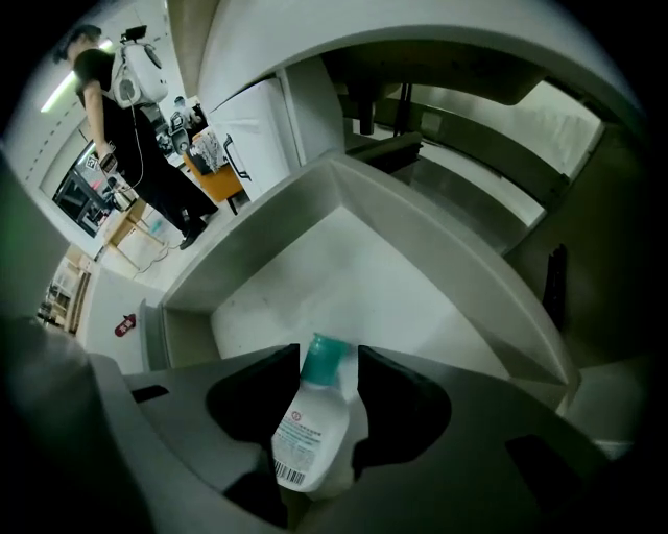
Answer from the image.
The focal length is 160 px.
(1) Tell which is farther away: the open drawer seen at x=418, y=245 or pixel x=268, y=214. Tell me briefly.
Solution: Looks like pixel x=268, y=214.
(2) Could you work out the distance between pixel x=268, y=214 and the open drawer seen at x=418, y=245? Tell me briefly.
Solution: Around 127 mm.
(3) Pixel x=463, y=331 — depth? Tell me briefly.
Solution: Somewhere near 103 mm.
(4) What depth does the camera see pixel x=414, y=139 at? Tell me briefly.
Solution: Close to 201 mm.
